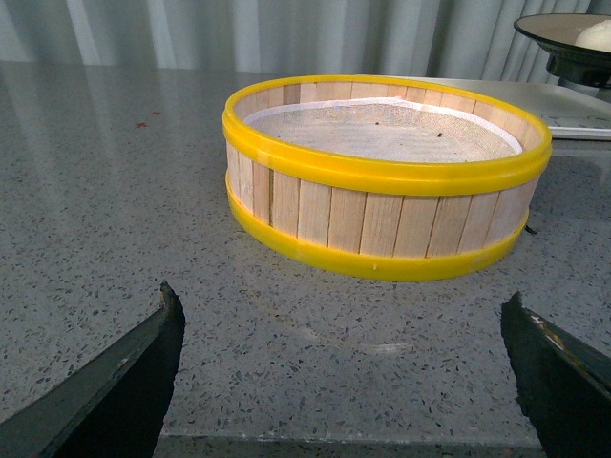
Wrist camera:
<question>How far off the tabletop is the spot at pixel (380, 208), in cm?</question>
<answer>4.4 cm</answer>
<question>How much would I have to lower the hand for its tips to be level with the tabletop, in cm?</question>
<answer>6.0 cm</answer>
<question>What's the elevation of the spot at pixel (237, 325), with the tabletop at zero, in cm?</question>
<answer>0.0 cm</answer>
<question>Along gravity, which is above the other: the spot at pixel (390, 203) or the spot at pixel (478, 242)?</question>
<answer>the spot at pixel (390, 203)</answer>
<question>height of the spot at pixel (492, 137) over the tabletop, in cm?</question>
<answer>4.1 cm</answer>
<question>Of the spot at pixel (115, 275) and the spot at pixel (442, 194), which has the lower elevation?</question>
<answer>the spot at pixel (115, 275)</answer>
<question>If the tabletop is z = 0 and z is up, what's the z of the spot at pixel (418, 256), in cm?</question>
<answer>1.7 cm</answer>
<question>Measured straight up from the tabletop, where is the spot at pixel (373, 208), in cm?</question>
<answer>4.3 cm</answer>
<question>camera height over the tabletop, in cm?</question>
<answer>13.2 cm</answer>
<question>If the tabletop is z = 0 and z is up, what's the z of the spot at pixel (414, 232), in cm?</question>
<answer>3.1 cm</answer>
